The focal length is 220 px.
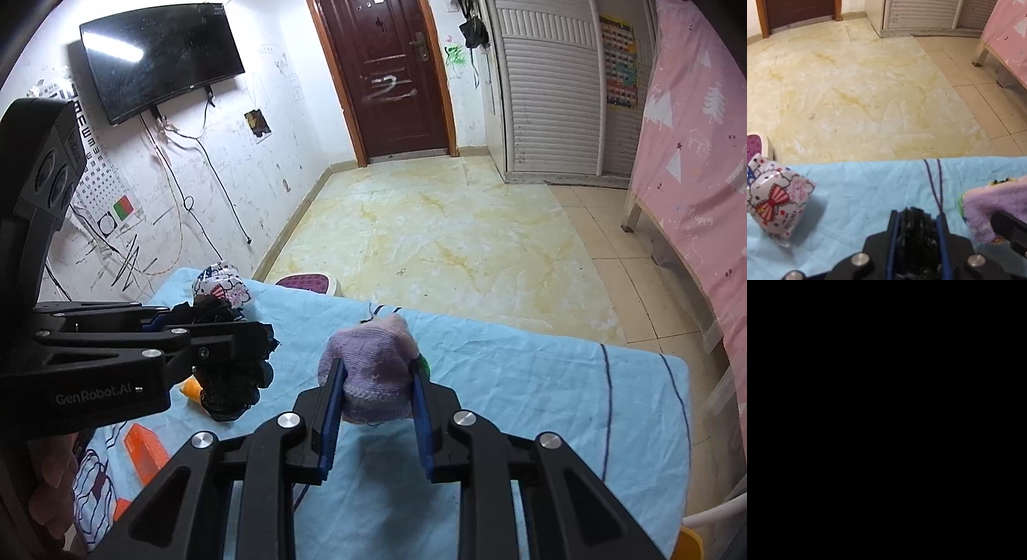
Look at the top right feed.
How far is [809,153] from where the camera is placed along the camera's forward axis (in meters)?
1.110

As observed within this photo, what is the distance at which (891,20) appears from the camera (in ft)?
5.792

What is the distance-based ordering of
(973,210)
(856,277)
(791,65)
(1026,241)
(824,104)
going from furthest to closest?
(791,65) > (824,104) > (973,210) > (1026,241) > (856,277)

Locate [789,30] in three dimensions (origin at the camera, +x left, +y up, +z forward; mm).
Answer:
(1109, 1236, 2017)

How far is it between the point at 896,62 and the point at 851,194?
1.589 meters

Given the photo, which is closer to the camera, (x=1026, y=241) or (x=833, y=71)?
(x=1026, y=241)

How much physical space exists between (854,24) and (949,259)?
7.883ft

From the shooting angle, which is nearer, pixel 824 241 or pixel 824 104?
pixel 824 241

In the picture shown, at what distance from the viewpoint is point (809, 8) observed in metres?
1.935

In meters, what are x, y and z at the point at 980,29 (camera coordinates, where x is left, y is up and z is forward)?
(-1.005, 1.313, 2.091)

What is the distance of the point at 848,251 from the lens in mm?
159

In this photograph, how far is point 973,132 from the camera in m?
1.253

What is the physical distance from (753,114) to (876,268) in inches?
59.93

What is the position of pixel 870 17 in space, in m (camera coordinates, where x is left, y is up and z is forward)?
(0.219, 1.309, 2.043)

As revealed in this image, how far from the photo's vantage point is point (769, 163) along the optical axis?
170mm

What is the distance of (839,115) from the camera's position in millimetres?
1275

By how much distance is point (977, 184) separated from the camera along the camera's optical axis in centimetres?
20.1

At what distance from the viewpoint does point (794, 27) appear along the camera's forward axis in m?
2.039

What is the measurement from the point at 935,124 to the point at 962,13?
1452mm

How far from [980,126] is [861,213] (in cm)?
128.2

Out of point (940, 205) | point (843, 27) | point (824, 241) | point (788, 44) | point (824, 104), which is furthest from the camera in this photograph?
point (843, 27)

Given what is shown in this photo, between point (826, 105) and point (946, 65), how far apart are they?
1.012 metres

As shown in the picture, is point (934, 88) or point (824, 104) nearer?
point (824, 104)
